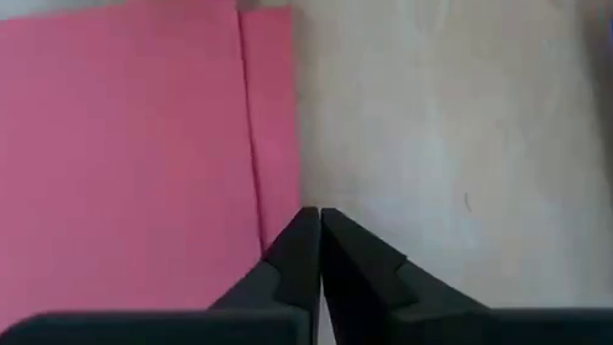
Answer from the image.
How much distance lies between the red sheet near (76, 151) and pixel (25, 289), point to point in centimeters? Reply in plain English. -> Pixel (25, 289) lies at a distance from the red sheet near (76, 151) of about 4 centimetres.
In this photo, does pixel (507, 219) lie less than 24 centimetres from the point the shot was taken from? -> Yes
So how far away from us is pixel (475, 48) in this picture in centimeters? Reply in plain English. -> Pixel (475, 48) has a depth from the camera of 12 centimetres.
From this vantage point, how far off is pixel (362, 134) in centimeters? Reply in plain English. -> Along the camera's viewing axis, pixel (362, 134) is 12 centimetres out.
How far back from the lens is the red sheet near (76, 151) in centimeters? Reply in plain English. -> The distance from the camera to the red sheet near (76, 151) comes out to 12 centimetres.
Camera-to-pixel (424, 182) range in centimeters? Reply in plain English. -> Pixel (424, 182) has a depth from the camera of 12 centimetres.
what depth is pixel (611, 220) at
Use centimeters. Reply in plain English. -> The camera depth at pixel (611, 220) is 12 centimetres.
